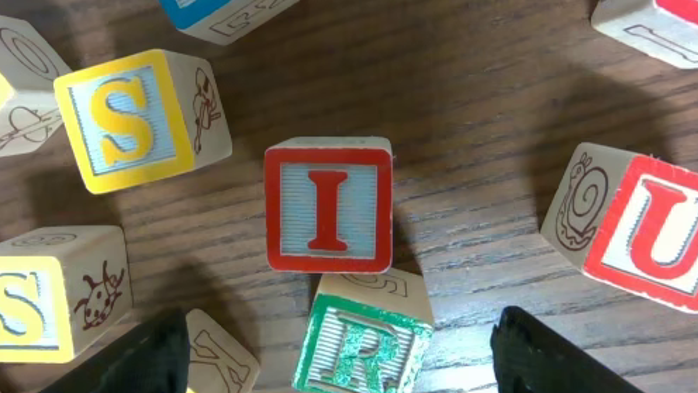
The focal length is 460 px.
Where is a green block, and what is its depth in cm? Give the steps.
Location: (366, 342)
Endpoints: (306, 340), (419, 371)
Size in pixels = √((419 - 306)² + (371 - 340)²) = 117 px
Actual size ≈ 2.9 cm
Depth = focal length · actual size / size in pixels = 460 · 2.9 / 117 = 11.4 cm
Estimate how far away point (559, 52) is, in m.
0.13
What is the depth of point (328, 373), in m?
0.11
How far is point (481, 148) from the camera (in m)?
0.13
